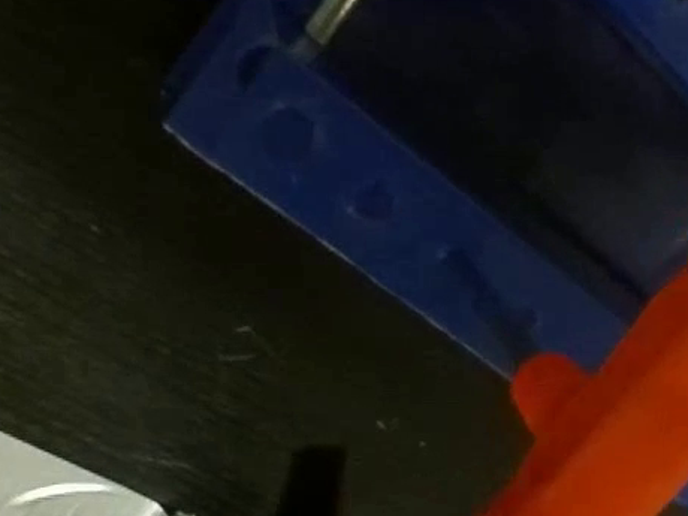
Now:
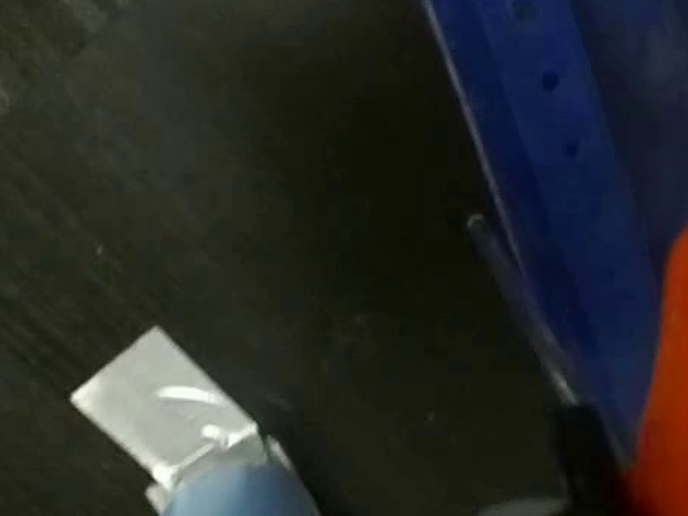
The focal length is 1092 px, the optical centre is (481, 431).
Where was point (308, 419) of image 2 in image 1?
[222, 471]
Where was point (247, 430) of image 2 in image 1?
[148, 511]
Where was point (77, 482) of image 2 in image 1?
out of view
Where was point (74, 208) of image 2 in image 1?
out of view
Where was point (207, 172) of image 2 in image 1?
out of view
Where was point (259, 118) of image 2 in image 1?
[2, 97]
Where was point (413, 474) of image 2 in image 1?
[383, 496]
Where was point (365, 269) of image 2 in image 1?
[231, 261]
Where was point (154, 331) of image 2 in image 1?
out of view
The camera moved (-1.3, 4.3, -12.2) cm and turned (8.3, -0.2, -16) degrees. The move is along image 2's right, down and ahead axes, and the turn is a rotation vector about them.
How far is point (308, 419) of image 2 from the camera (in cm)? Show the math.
Same point in image 1: (222, 471)
Lens distortion: small
Without the rotation = (222, 471) rotated by (-8.3, 0.2, 16) degrees = (200, 555)
Disparity in y = 555 - 419 = 136 px
Pixels from centre = 555 - 431 = 124 px
Depth = (focal length * move down - pixels from centre * move ahead) / disparity = (1092 * 4.3 - 124 * (-12.2)) / 136 = (4695.6 - (-1512.8)) / 136 = 6208.4 / 136 = 45.6 cm
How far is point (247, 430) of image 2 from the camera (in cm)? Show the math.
Same point in image 1: (148, 511)
Lens distortion: small
Without the rotation = (148, 511) rotated by (-8.3, 0.2, 16) degrees = (116, 574)
Disparity in y = 574 - 430 = 144 px
Pixels from centre = 574 - 431 = 143 px
Depth = (focal length * move down - pixels from centre * move ahead) / disparity = (1092 * 4.3 - 143 * (-12.2)) / 144 = (4695.6 - (-1744.6)) / 144 = 6440.2 / 144 = 44.7 cm
